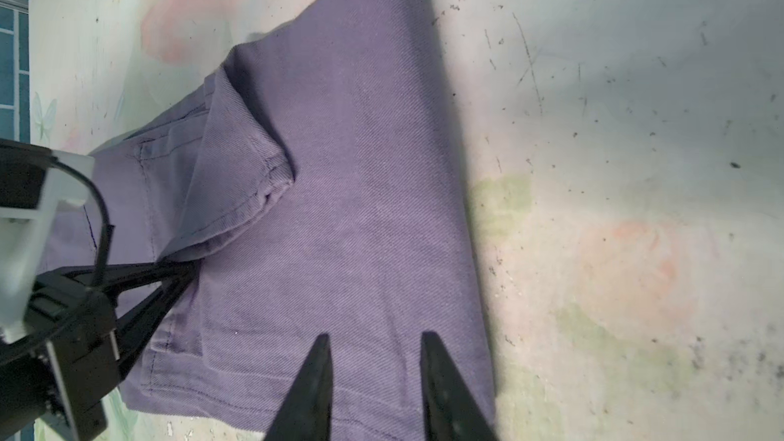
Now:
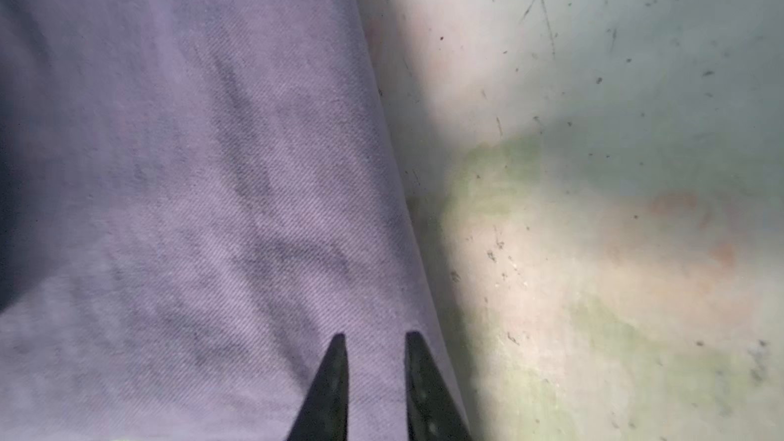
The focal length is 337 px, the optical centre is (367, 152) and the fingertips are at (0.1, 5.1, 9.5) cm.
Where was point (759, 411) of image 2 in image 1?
[699, 394]
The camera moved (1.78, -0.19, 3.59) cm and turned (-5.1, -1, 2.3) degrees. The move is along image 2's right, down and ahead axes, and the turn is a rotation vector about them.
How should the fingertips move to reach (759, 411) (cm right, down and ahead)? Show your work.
In image 1: (699, 394)
Lens distortion: small
Without the rotation = (699, 394) rotated by (5.1, 1, -2.3) degrees = (700, 342)
Parallax in y = 342 - 411 = -69 px
Pixels from centre = 342 - 152 = 190 px
Depth = (focal length * move down - pixels from centre * move ahead) / parallax = (337 * (-0.19) - 190 * 3.59) / (-69) = (-64.03 - 682.1) / (-69) = -746.13 / (-69) = 10.8 cm
Right of the camera ~ 12.7 cm
Down from the camera ~ 7.8 cm
From the fingertips = (right, down, depth) - fingertips = (12.7, 7.8, 10.8) - (0.1, 5.1, 9.5) = (12.6, 2.7, 1.3) cm
Between the fingers? no
